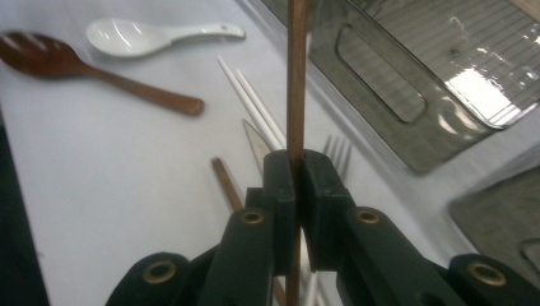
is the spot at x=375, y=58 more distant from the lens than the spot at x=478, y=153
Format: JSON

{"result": false}

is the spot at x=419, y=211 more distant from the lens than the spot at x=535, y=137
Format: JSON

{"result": false}

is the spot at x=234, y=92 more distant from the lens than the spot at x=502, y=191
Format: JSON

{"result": true}

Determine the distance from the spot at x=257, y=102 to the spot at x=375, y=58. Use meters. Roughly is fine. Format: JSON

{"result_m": 0.10}

